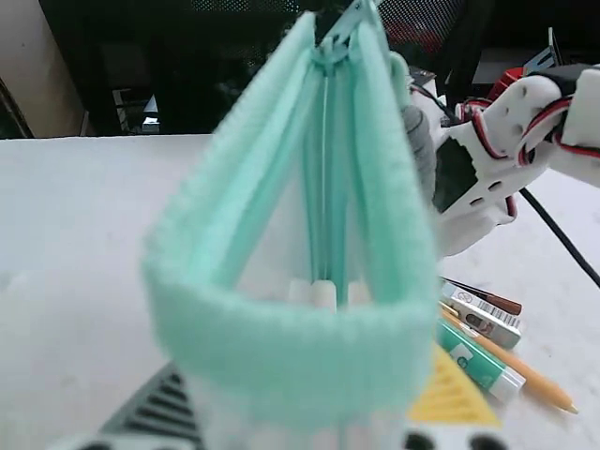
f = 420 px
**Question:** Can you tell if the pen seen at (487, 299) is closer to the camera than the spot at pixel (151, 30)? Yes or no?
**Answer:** yes

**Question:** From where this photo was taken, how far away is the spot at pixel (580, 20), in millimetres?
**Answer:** ~1552 millimetres

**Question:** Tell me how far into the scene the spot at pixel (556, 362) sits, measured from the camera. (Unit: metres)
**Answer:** ~0.278 metres

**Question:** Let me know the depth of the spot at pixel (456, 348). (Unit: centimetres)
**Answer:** ~26.5 centimetres

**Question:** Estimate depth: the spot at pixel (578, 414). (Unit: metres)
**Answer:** ~0.252 metres

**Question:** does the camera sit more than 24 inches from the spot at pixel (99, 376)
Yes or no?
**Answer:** no

